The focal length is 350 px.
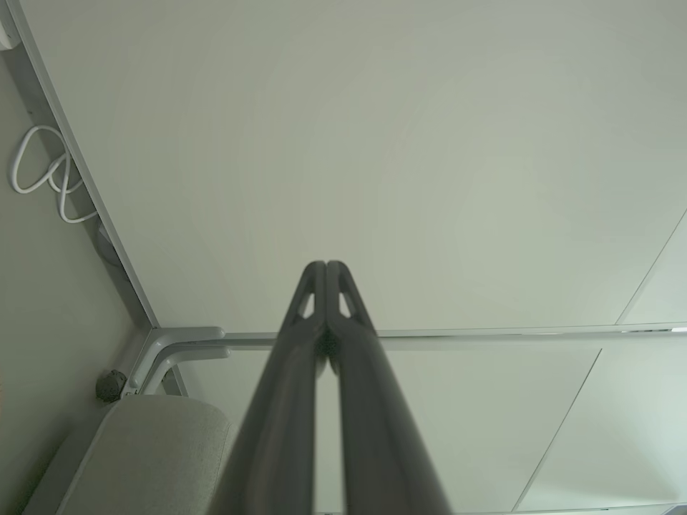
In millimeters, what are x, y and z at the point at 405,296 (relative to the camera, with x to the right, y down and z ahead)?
(149, 92, 844)

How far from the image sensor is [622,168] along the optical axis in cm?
64.9

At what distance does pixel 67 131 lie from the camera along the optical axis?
1.925ft

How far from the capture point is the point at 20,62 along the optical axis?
1.841 feet

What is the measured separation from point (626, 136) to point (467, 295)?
0.437 metres

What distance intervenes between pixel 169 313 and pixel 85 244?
24.8 centimetres

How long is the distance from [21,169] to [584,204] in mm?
1049

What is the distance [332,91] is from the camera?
0.567 meters

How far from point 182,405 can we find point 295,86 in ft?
2.012

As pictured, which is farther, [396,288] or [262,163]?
[396,288]

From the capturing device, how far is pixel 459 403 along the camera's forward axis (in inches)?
42.05

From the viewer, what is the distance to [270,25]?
0.507 meters

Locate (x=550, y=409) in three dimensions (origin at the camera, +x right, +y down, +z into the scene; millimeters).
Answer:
(636, 467, 1082)

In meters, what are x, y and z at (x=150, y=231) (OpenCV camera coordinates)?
(-0.403, -0.055, 0.718)

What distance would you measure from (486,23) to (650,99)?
12.80 inches

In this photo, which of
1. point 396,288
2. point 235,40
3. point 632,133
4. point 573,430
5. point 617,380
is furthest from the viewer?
point 573,430

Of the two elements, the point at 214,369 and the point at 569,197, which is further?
the point at 214,369

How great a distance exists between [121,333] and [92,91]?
0.568 m

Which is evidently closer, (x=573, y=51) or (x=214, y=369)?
(x=573, y=51)

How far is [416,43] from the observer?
527 millimetres

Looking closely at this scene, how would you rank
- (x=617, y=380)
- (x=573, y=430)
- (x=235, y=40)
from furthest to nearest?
(x=573, y=430), (x=617, y=380), (x=235, y=40)

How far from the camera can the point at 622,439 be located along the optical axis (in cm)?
119.5

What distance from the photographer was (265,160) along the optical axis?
2.076ft
